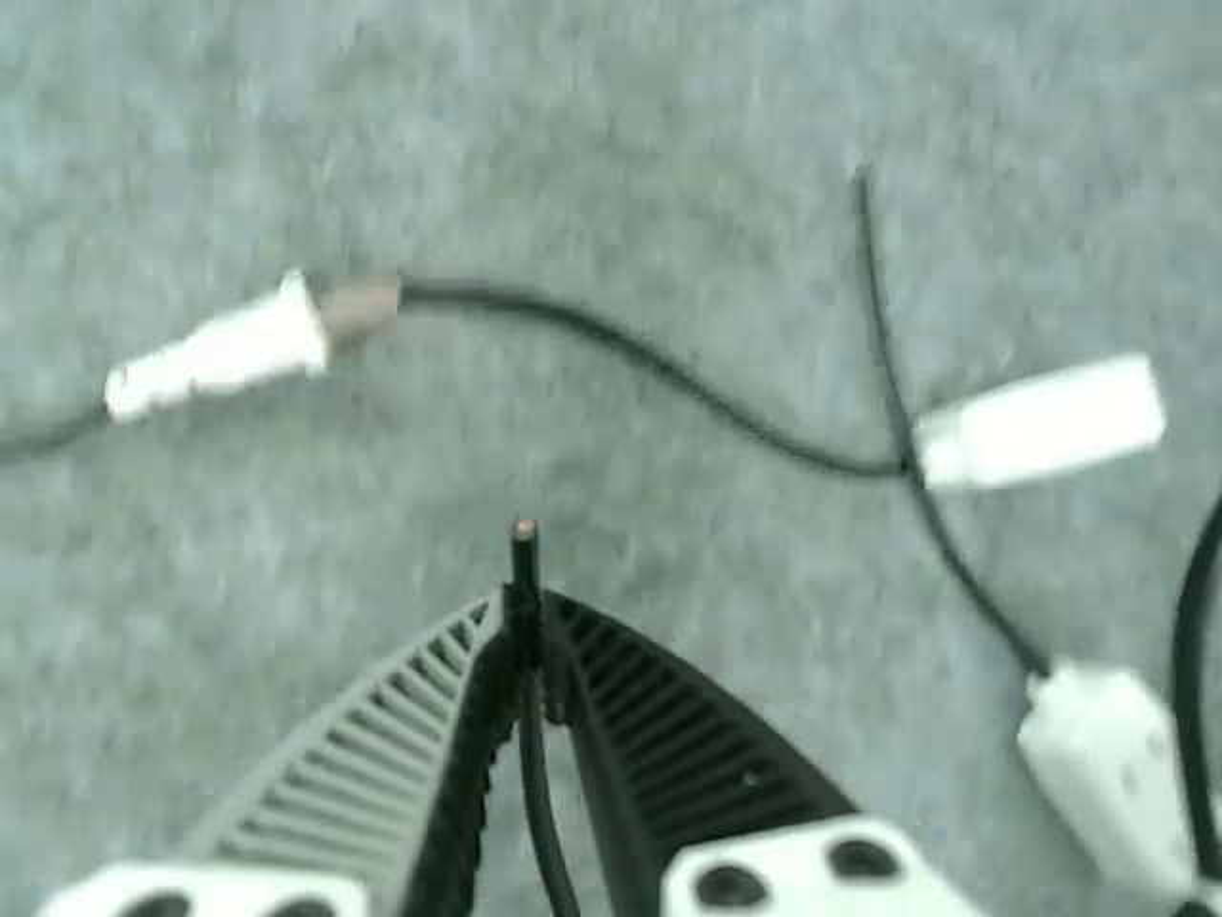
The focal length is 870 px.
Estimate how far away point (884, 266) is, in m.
0.178
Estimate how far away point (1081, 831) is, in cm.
19.4
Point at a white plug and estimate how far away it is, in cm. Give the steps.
Location: (270, 339)
Edges: (112, 419), (319, 315)
Size in the image = sqrt((319 - 112)**2 + (419 - 315)**2) = 232 px
True size ~ 3.6 cm
Distance = focal length * true size / size in the image = 870 * 3.6 / 232 = 13.5 cm
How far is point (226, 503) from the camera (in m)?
0.143
